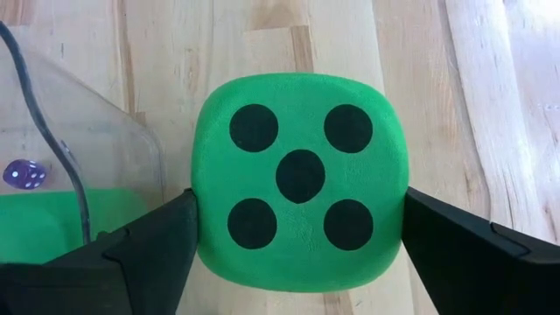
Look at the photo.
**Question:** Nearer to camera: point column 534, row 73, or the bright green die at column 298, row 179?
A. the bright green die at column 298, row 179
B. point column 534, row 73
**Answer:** A.

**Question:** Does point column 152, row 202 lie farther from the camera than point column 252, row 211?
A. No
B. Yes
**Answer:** B.

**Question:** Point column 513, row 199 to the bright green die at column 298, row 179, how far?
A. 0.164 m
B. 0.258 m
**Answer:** A.

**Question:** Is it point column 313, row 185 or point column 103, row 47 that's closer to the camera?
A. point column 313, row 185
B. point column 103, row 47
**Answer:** A.

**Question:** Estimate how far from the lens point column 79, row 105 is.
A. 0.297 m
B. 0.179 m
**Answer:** B.

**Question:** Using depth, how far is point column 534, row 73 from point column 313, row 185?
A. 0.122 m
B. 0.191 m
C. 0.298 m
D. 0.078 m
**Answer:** B.

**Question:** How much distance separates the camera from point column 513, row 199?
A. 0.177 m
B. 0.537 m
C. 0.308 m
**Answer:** A.

